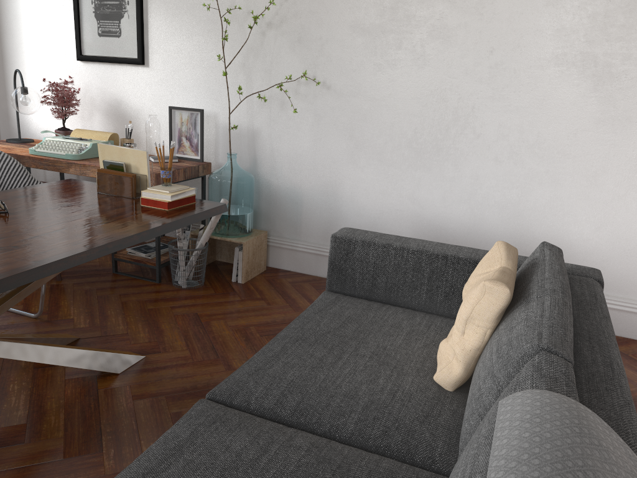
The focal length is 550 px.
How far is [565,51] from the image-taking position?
3.10 meters

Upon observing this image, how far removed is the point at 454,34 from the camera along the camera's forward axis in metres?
3.30

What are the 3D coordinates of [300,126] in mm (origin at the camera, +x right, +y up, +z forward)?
(-127, 860, 3814)

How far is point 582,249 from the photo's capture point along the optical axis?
333 centimetres

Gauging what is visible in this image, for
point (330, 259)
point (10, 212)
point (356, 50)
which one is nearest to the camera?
point (10, 212)

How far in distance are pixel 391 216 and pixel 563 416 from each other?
275 cm

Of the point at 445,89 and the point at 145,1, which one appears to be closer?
the point at 445,89

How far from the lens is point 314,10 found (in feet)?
11.7

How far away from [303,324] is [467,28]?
210cm

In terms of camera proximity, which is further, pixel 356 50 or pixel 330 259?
pixel 356 50

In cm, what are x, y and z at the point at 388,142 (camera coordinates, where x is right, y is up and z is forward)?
(46, 71, 361)

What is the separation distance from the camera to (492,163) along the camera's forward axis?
11.2 ft

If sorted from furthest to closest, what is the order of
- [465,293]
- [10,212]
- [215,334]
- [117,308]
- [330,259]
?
[117,308] → [215,334] → [330,259] → [10,212] → [465,293]

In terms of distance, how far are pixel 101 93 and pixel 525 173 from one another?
324 cm

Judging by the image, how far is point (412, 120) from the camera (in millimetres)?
3517

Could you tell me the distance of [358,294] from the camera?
2.75m

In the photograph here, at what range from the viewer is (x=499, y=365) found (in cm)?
152

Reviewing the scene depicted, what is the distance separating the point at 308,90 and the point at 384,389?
2443 millimetres

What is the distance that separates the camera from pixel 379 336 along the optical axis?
224 cm

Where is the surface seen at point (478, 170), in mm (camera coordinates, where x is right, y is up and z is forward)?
(1000, 504, 3443)

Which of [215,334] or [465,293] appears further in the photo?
[215,334]

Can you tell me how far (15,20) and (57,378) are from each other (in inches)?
135

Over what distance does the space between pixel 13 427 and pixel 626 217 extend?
3276 mm
